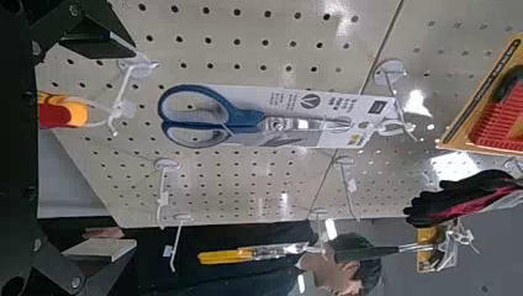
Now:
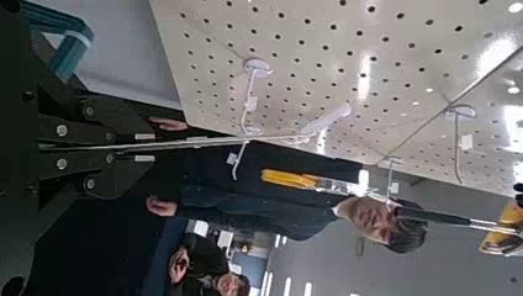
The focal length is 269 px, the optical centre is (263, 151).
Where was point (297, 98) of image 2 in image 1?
[211, 181]
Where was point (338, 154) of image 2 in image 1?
[270, 219]
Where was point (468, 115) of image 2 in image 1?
[349, 163]
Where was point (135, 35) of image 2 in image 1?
[48, 159]
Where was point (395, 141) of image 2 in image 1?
[310, 195]
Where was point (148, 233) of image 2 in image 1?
out of view
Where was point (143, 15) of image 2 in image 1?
[53, 143]
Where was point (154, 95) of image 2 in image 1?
[81, 207]
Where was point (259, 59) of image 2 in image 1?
[166, 159]
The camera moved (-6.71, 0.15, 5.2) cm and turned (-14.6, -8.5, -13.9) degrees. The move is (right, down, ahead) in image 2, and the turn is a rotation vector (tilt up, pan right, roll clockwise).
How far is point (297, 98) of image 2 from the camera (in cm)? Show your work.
In image 1: (211, 181)
Lens distortion: small
With the camera's turn undone = (211, 181) rotated by (14.6, 8.5, 13.9) degrees = (254, 104)
Parallax in x = 254 - 297 = -43 px
Pixels from centre = 254 - 263 = -9 px
Depth = (focal length · move right - pixels from centre · move ahead) / parallax = (269 · (-6.71) - (-9) · 5.2) / (-43) = (-1804.99 - (-46.8)) / (-43) = -1758.19 / (-43) = 40.9 cm
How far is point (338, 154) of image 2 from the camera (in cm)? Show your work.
In image 1: (270, 219)
Lens distortion: small
With the camera's turn undone = (270, 219) rotated by (14.6, 8.5, 13.9) degrees = (301, 154)
Parallax in x = 301 - 338 = -37 px
Pixels from centre = 301 - 263 = 38 px
Depth = (focal length · move right - pixels from centre · move ahead) / parallax = (269 · (-6.71) - 38 · 5.2) / (-37) = (-1804.99 - 197.6) / (-37) = -2002.59 / (-37) = 54.1 cm
